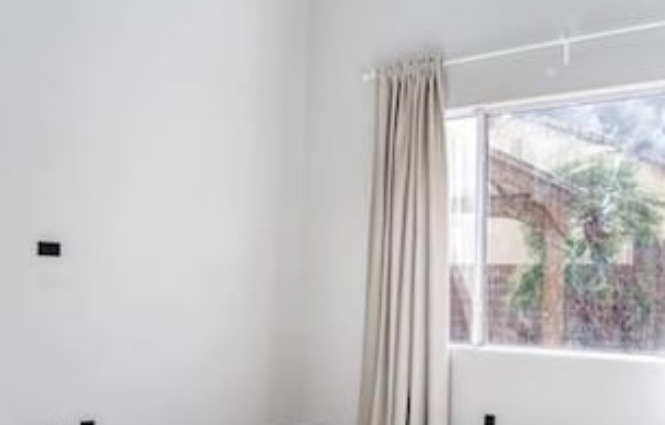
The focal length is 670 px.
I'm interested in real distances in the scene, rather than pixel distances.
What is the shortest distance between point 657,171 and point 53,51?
121 inches

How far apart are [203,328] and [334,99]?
1762 mm

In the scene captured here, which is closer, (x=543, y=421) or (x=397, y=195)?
(x=543, y=421)

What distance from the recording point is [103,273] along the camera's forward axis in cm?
378

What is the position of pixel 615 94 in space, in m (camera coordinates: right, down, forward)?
(1.54, -0.65, 3.49)

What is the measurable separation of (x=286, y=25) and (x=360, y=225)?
4.76 ft

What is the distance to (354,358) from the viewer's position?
442cm

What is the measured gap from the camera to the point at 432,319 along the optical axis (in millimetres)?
3931

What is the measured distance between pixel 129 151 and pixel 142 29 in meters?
0.68

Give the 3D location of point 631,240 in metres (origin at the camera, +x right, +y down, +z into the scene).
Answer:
(1.60, 0.14, 3.37)

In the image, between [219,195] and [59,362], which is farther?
[219,195]

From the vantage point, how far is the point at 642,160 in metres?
3.38

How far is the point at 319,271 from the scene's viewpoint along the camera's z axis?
469cm

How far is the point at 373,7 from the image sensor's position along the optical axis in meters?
4.62

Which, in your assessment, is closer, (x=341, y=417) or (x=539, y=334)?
(x=539, y=334)

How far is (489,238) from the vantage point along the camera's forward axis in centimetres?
398

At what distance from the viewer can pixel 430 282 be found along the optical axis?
398 centimetres

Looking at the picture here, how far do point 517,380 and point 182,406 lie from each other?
6.45 ft

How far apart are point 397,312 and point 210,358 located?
1.17 metres

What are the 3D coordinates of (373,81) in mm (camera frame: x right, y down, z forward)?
(299, -848, 4539)

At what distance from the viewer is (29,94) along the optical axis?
3.55 metres
